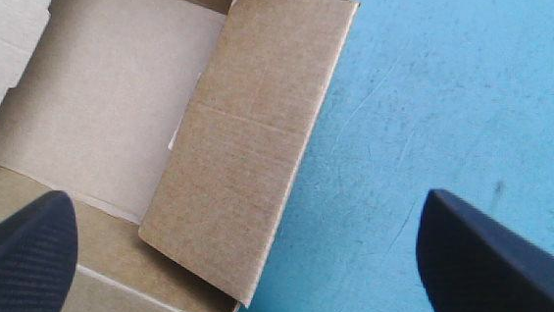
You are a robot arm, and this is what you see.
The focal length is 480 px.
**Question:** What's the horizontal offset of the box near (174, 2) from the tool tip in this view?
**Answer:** Left 5.5cm.

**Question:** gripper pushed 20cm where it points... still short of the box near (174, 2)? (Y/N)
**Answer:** Y.

